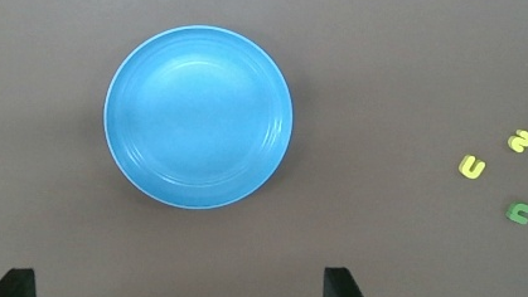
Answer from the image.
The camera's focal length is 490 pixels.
In the gripper's frame, the blue plate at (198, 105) sits relative to its pointing line, up or down, at 0.02 metres up.
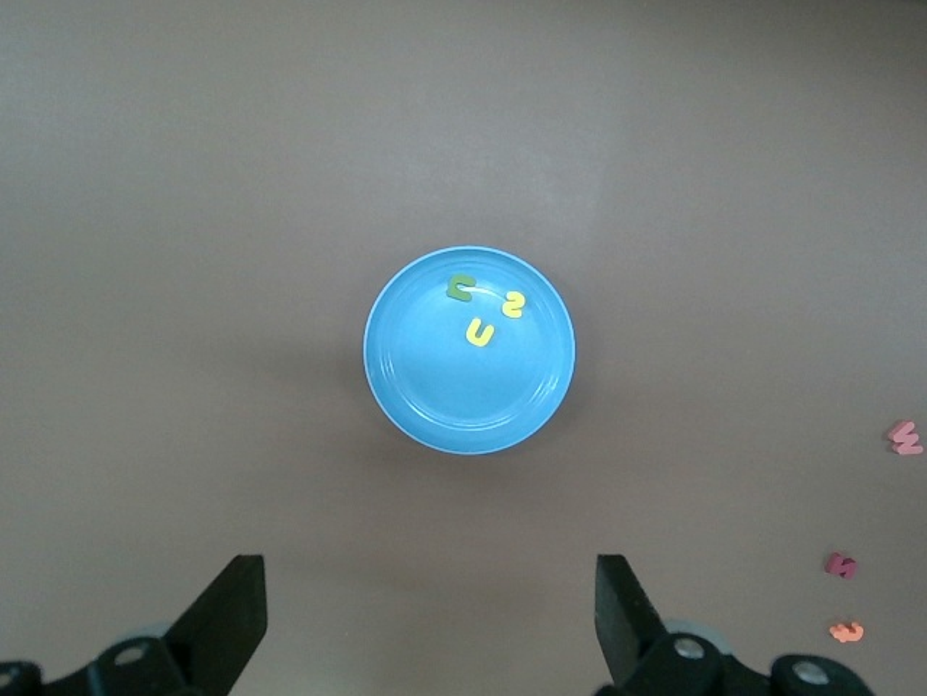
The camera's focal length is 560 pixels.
In the gripper's frame, the blue plate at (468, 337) sits relative to its pointing line, up or down, at 0.05 metres up.
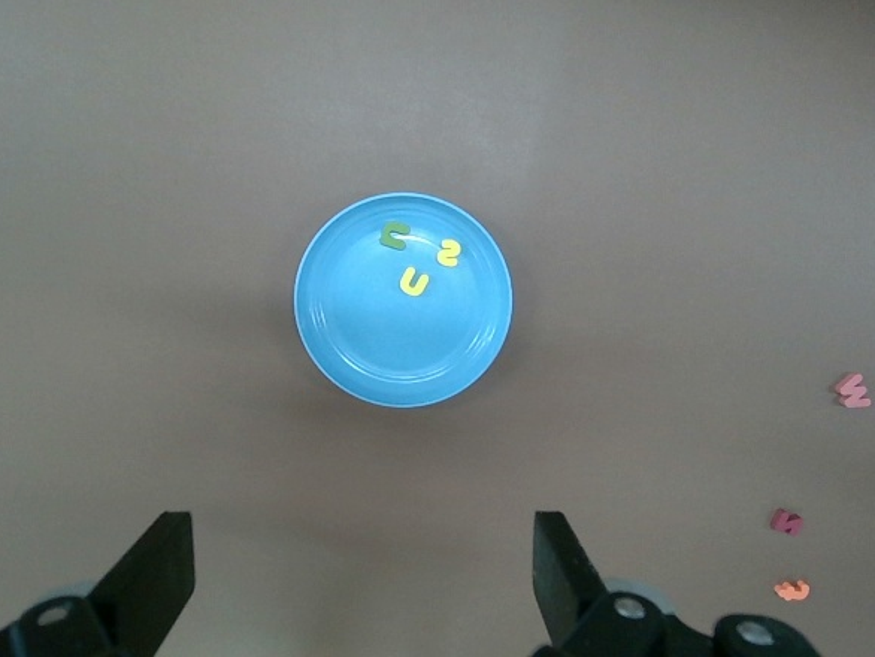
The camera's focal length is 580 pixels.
In the gripper's frame, the blue plate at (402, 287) sits relative to its pointing line, up or down, at 0.05 metres up.
